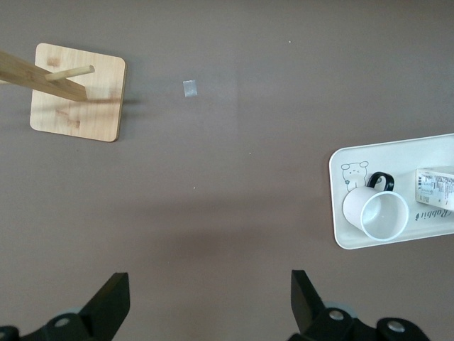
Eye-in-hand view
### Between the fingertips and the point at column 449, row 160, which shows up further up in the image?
the point at column 449, row 160

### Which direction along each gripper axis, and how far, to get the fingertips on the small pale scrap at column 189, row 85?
left 6.7 centimetres / up 19.9 centimetres / forward 38.7 centimetres

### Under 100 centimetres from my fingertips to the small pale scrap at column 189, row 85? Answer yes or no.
yes

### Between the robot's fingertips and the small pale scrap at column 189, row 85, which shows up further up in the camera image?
the small pale scrap at column 189, row 85

